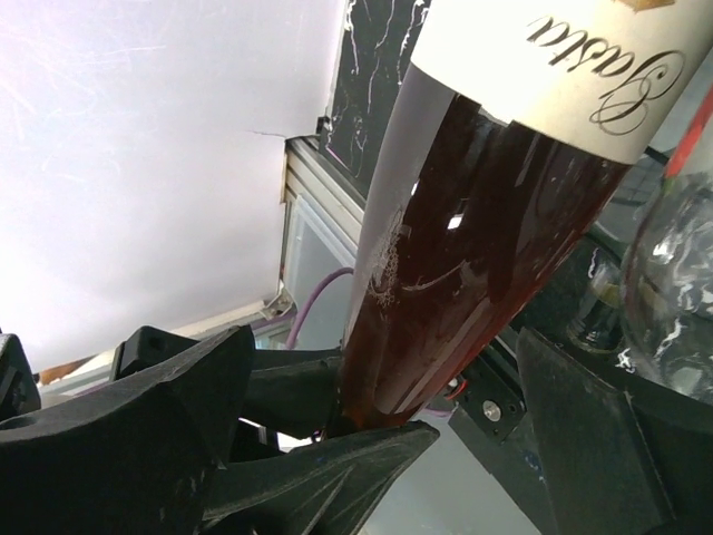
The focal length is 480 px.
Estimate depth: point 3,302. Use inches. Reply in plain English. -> Looking through the camera, point 3,302 is about 21.2 in away.
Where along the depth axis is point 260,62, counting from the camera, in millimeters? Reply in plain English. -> The depth of point 260,62 is 515 mm.
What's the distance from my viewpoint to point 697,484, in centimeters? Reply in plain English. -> In camera coordinates, point 697,484 has a depth of 6.0 cm.
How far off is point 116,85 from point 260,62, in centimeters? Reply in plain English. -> Straight-line distance, point 260,62 to point 116,85: 14.0 cm.
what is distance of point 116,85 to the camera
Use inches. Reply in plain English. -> Point 116,85 lies at roughly 18.0 in from the camera.
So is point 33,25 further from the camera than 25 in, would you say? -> No.
